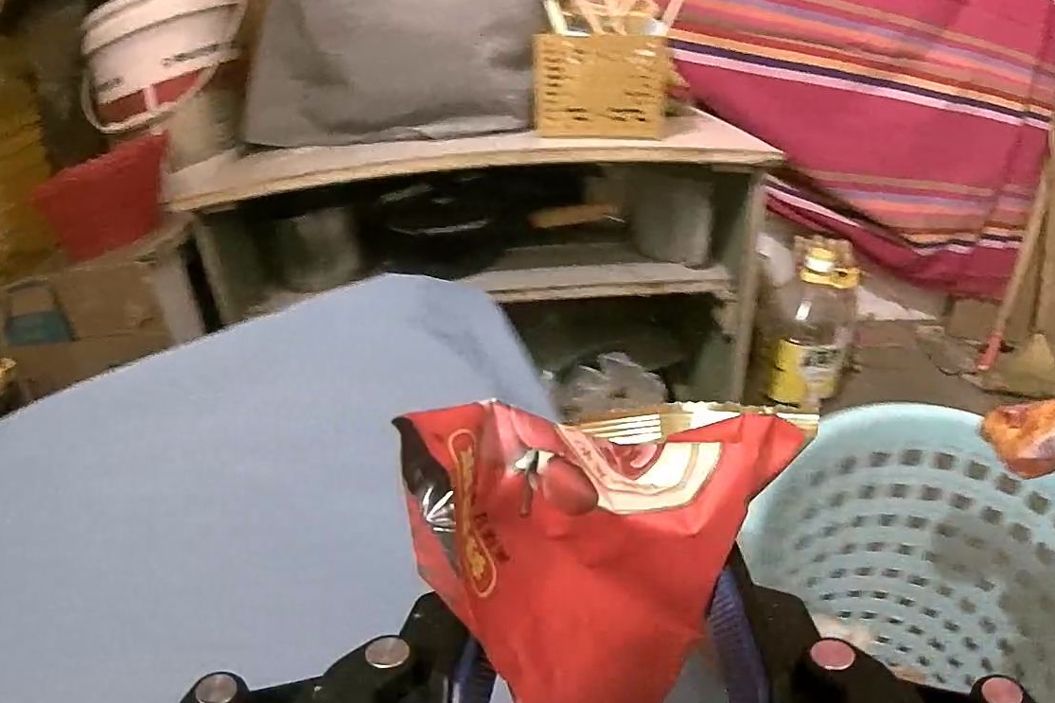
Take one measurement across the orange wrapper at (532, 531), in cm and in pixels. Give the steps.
Real span: about 5.6 cm
Edges: (403, 463), (704, 621)
Span in the image = sqrt((704 - 403)^2 + (621 - 463)^2) = 340 px
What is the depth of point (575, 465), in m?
0.094
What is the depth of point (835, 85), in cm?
93.6
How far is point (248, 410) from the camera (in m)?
0.318
